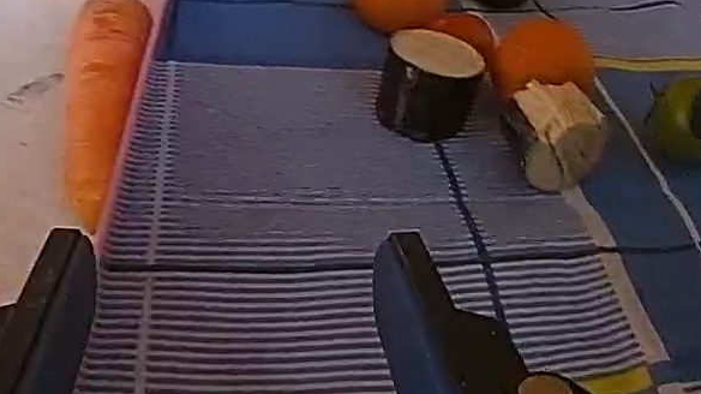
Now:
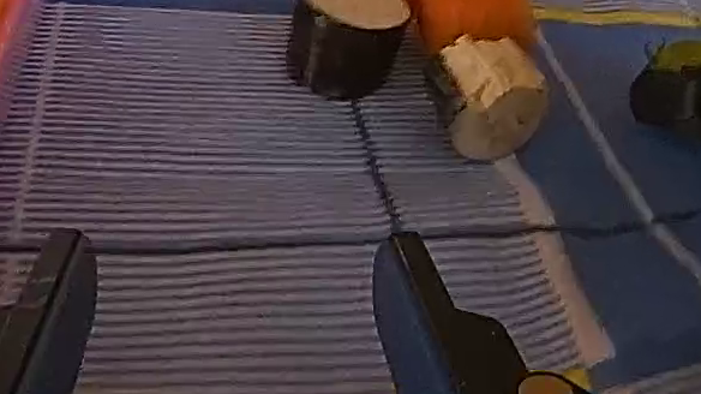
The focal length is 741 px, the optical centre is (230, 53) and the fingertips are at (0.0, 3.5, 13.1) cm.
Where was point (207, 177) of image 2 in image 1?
[315, 208]
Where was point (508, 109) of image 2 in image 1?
[572, 143]
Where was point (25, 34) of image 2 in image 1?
[145, 88]
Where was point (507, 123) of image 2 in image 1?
[572, 156]
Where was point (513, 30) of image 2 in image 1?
[575, 76]
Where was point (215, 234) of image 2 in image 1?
[326, 255]
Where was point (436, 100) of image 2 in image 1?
[511, 140]
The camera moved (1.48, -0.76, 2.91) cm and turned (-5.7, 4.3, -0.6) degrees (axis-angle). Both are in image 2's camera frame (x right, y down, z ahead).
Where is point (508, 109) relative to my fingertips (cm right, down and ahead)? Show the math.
Same point in image 1: (572, 143)
Lens distortion: too large to triangulate
Depth ≈ 19.5 cm
Right of the camera ≈ 7.7 cm
Down from the camera ≈ 1.5 cm
Offset = (right, down, depth) - fingertips = (7.7, 1.5, 19.5) - (0.0, 3.5, 13.1) = (7.7, -2.0, 6.4) cm
Between the fingers? no
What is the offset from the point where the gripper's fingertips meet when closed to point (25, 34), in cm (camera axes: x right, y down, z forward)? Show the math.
Same point in image 1: (145, 88)
Lens distortion: too large to triangulate
Depth ≈ 21.3 cm
Right of the camera = (x - centre x) * depth / focal length = (25 - 230) * 21.3 / 741 = -5.9 cm
Down from the camera = (y - centre y) * depth / focal length = (34 - 53) * 21.3 / 741 = -0.5 cm
Offset = (right, down, depth) - fingertips = (-5.9, -0.5, 21.3) - (0.0, 3.5, 13.1) = (-5.9, -4.0, 8.2) cm
Between the fingers? no
